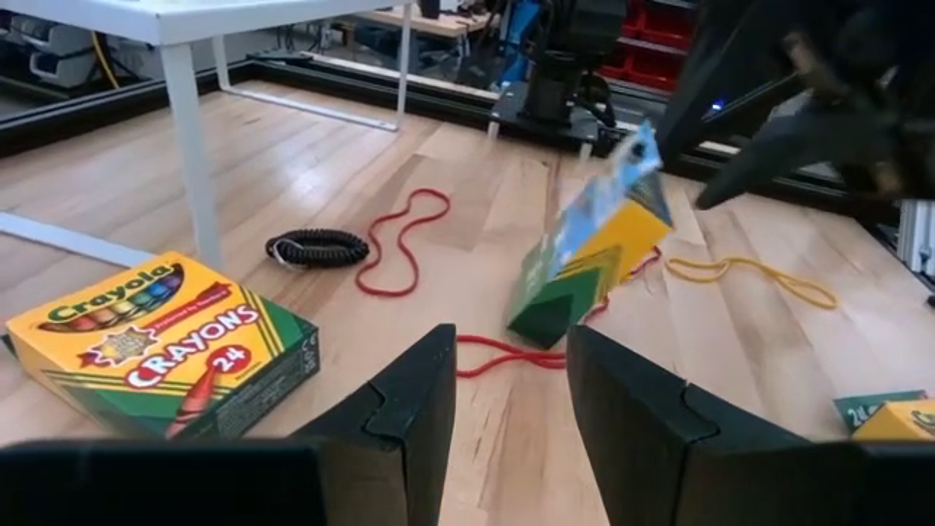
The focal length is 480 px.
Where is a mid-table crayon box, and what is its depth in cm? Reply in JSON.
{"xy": [167, 351], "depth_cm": 18.4}
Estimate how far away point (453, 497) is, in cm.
18.3
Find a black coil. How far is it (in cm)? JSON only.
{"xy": [319, 247], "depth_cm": 29.6}
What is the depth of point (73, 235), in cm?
27.4
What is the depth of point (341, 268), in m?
0.293
